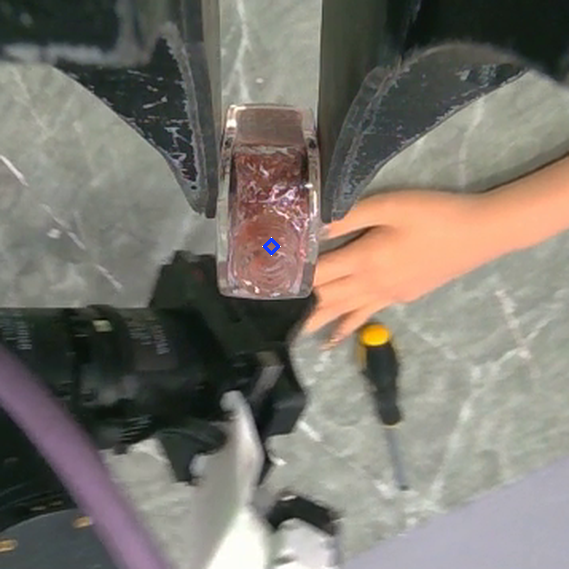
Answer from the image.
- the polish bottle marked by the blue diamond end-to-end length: 40 mm.
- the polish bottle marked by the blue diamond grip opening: 18 mm.
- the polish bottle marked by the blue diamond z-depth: 136 mm.
